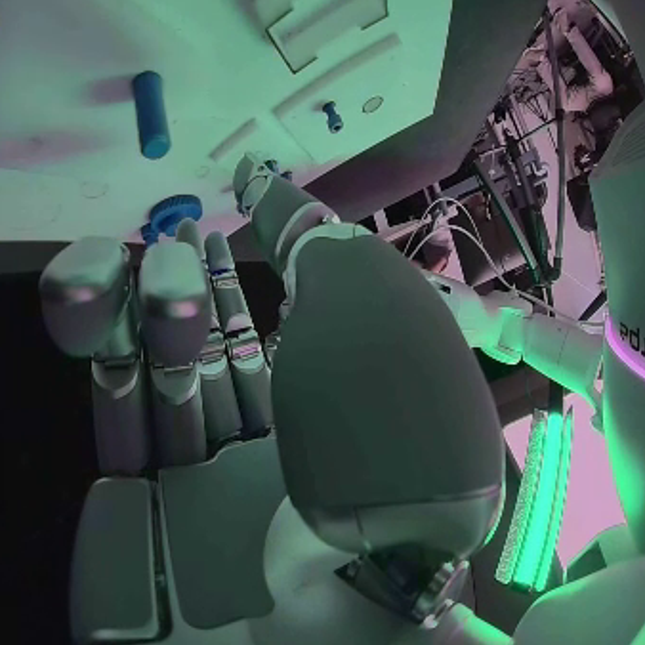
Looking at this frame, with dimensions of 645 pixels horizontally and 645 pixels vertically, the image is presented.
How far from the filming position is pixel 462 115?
1.021ft

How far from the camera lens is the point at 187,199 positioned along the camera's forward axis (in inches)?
9.01

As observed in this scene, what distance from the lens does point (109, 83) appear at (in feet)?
0.272

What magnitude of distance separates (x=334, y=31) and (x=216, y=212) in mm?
239

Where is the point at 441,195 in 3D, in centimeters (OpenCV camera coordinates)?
(63.0, -50.4, 119.3)

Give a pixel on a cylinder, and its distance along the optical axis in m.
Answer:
(151, 113), 0.089 m

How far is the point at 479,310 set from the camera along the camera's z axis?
41.2 cm

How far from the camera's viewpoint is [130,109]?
107mm

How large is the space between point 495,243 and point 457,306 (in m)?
1.216

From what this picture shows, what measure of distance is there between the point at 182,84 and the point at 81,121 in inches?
2.69

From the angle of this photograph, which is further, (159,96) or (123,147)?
(123,147)

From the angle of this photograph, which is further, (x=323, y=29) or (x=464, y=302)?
(x=464, y=302)

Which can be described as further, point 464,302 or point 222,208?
point 464,302

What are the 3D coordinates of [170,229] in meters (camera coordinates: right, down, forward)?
(-0.160, -0.077, 0.233)

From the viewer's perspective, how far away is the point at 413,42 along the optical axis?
151 millimetres

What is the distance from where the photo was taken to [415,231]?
148.8 cm

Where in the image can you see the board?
(50, 21)

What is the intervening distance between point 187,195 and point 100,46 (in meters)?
0.170

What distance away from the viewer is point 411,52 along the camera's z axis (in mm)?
161
